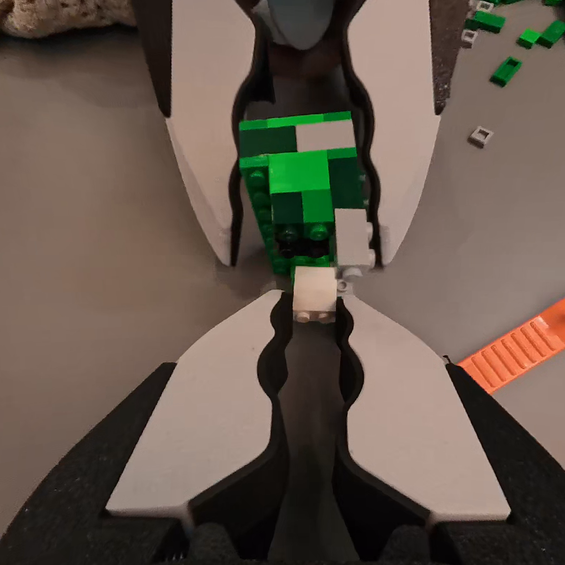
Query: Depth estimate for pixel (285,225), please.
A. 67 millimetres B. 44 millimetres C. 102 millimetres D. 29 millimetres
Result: C. 102 millimetres
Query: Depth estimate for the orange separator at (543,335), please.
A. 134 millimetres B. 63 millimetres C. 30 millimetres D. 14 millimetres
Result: A. 134 millimetres
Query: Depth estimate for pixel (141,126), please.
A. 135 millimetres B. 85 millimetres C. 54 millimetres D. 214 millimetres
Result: D. 214 millimetres
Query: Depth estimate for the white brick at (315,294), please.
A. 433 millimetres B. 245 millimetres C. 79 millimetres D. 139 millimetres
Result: D. 139 millimetres
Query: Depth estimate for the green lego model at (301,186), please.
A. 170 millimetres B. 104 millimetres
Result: B. 104 millimetres
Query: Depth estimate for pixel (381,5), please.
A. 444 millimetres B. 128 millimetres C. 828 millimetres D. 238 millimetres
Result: B. 128 millimetres
